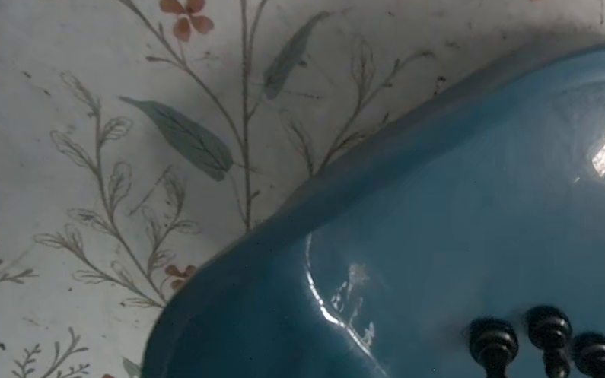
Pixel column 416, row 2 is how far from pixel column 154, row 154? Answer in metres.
0.094

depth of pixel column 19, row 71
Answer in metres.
0.183

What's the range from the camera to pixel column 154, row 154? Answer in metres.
0.184

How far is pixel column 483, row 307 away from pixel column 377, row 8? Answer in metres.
0.102

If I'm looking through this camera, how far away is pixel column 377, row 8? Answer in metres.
0.144

